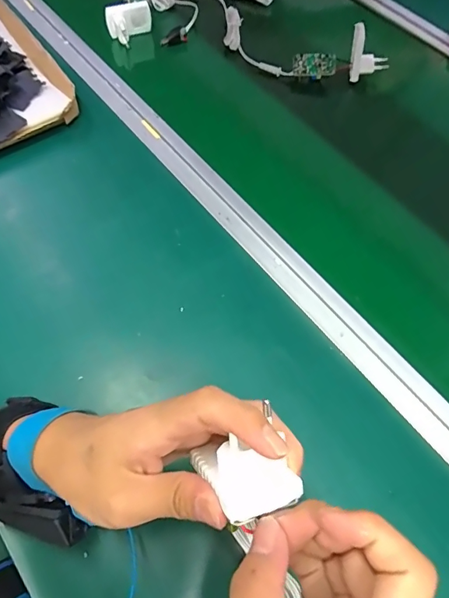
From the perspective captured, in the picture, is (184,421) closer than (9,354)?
Yes

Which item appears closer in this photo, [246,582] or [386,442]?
[246,582]

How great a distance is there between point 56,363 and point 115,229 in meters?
0.145

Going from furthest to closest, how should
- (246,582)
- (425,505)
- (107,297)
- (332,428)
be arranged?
(107,297)
(332,428)
(425,505)
(246,582)

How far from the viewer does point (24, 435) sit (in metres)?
0.243

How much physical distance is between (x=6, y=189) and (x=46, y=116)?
0.341 ft

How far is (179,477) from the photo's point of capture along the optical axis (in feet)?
0.684

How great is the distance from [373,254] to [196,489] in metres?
0.408

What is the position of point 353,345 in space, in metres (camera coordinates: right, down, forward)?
(0.117, 0.042, 0.384)

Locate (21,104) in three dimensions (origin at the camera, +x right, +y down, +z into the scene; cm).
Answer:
(-24.0, -23.0, 50.1)

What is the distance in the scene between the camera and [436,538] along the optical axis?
310 mm

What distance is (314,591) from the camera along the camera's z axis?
0.195 m

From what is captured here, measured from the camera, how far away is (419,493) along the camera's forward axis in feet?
1.057

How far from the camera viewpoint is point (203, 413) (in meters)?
0.183

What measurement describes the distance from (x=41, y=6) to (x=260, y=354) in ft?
2.023

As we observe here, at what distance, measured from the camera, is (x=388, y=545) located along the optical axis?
15.8cm

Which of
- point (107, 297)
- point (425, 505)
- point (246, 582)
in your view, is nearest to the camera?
point (246, 582)

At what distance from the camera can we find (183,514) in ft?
0.657

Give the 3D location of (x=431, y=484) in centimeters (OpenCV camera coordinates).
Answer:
(15.9, 14.2, 32.4)

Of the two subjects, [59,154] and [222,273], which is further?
[59,154]

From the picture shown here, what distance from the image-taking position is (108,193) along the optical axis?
448 mm

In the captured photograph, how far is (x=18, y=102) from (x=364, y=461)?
20.95 inches

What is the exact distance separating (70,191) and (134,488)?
343mm
